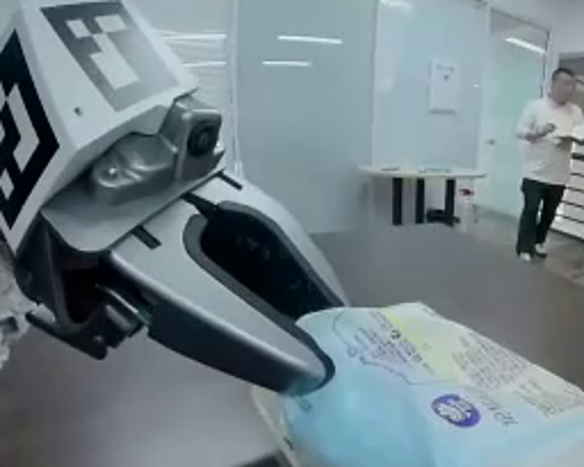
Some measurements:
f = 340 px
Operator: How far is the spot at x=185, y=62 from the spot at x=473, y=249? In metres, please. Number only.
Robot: 2.58
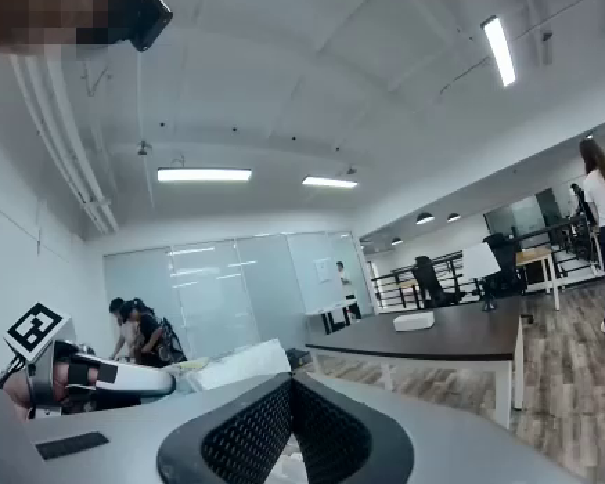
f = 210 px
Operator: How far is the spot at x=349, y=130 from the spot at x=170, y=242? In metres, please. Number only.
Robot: 3.68
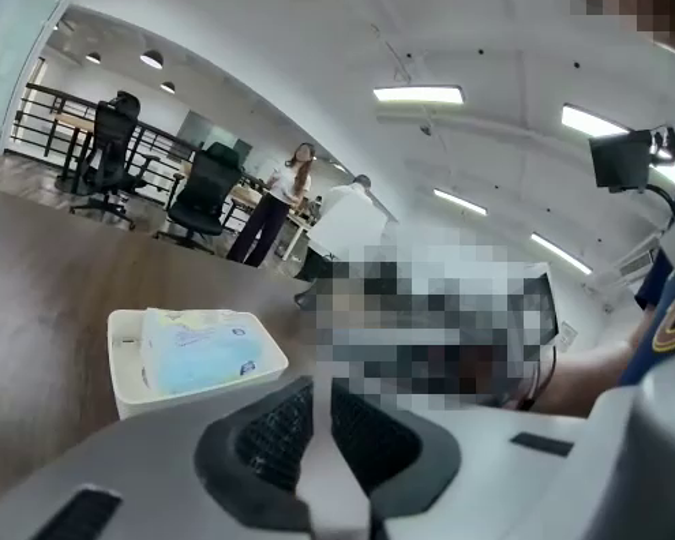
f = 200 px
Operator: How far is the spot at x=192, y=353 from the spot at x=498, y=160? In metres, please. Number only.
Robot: 4.37
